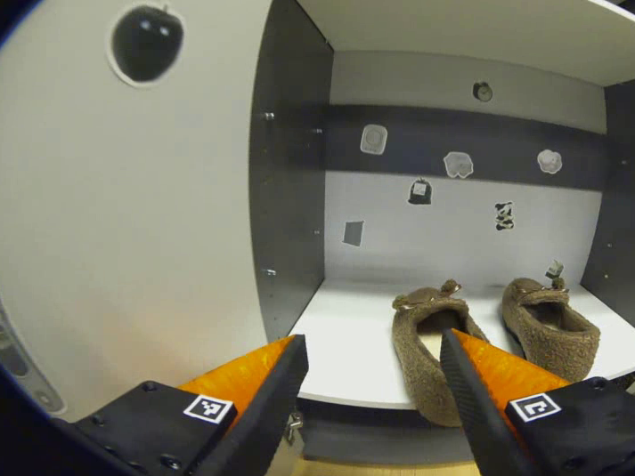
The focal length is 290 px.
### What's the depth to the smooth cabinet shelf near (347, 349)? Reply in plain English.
From the viewpoint of this photo, the smooth cabinet shelf near (347, 349) is 12.3 inches away.

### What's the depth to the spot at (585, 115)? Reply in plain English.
From the viewpoint of this photo, the spot at (585, 115) is 10.7 inches away.

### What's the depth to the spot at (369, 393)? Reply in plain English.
From the viewpoint of this photo, the spot at (369, 393) is 9.4 inches away.

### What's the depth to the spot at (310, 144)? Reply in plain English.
From the viewpoint of this photo, the spot at (310, 144) is 13.9 inches away.

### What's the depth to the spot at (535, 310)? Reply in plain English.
From the viewpoint of this photo, the spot at (535, 310) is 9.5 inches away.

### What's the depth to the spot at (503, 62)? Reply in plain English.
From the viewpoint of this photo, the spot at (503, 62) is 11.7 inches away.

